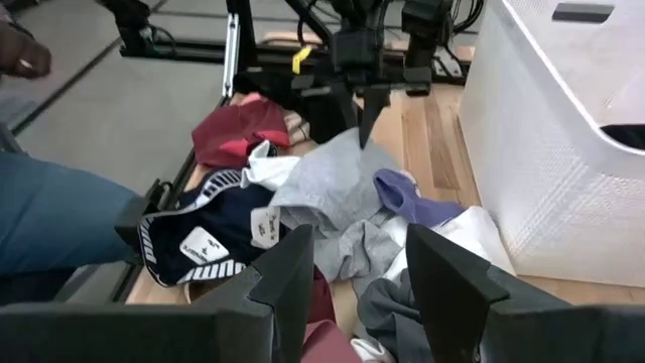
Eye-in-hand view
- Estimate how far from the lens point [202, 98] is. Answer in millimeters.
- around 1975 mm
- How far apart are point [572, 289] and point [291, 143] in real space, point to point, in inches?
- around 16.6 in
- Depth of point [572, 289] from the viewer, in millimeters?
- around 374 mm
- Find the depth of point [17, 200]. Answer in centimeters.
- around 67.0 cm
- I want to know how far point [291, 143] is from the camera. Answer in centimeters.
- around 53.3 cm
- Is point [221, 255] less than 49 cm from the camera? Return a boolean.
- true
